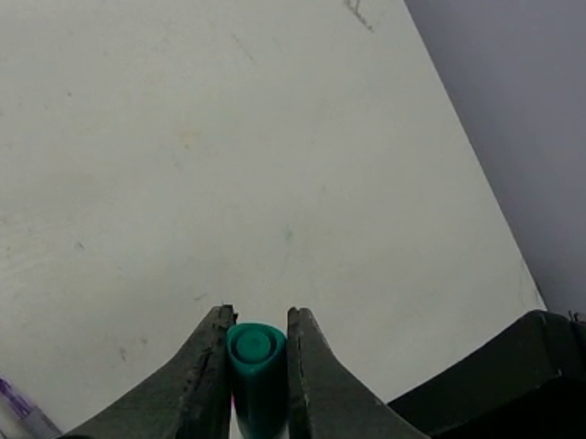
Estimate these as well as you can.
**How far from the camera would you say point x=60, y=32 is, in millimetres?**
374 millimetres.

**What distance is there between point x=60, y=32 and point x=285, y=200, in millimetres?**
190 millimetres.

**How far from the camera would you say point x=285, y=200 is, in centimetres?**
45.8 centimetres.

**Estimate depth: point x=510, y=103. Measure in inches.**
26.4 inches.

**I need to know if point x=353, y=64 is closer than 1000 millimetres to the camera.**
Yes.

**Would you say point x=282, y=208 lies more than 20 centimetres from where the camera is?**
Yes.

